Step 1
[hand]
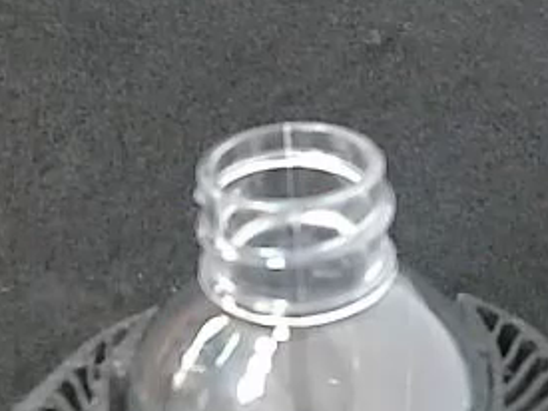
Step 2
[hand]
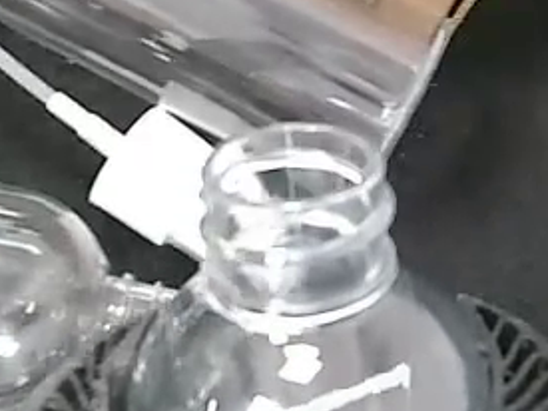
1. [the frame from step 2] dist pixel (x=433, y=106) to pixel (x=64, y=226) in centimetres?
8.6 cm.
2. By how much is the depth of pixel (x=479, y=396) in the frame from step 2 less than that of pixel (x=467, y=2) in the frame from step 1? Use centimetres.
13.6 cm.
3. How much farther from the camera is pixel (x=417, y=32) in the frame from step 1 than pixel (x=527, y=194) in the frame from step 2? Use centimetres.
3.9 cm.
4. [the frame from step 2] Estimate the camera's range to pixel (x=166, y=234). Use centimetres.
17.7 cm.
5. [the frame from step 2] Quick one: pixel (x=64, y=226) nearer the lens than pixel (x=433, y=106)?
Yes.
